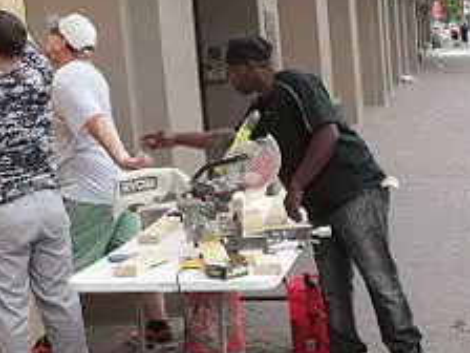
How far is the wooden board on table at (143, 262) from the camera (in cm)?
447.7
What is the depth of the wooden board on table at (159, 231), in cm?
495.5
